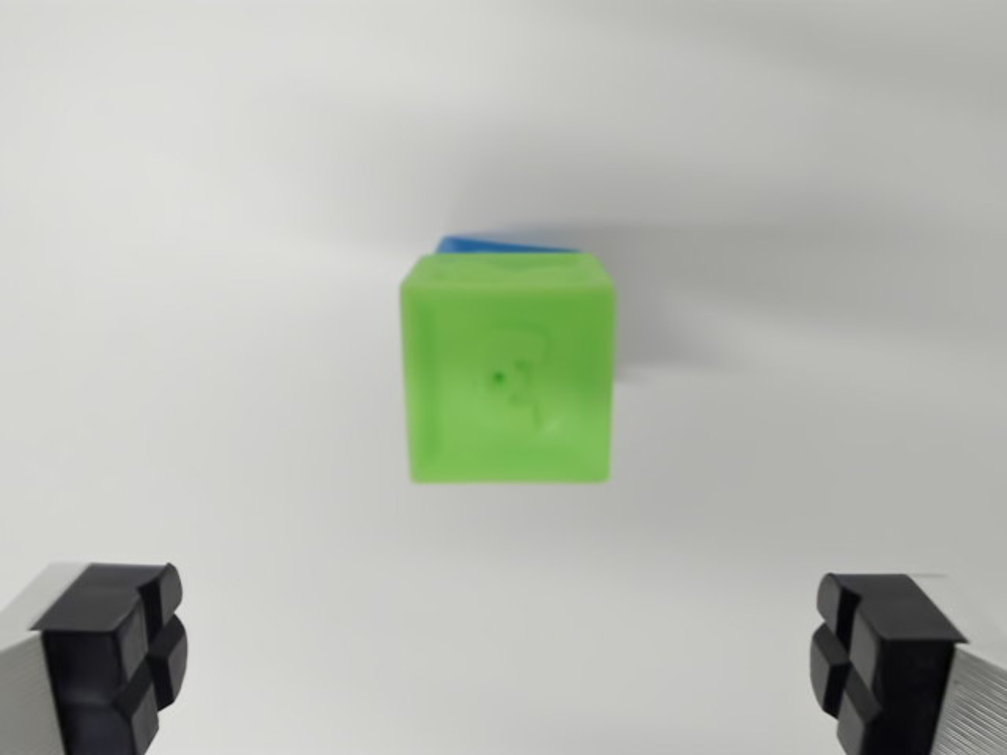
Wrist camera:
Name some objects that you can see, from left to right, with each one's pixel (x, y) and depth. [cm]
blue block: [450, 244], 29.1 cm
green cube: [509, 357], 20.6 cm

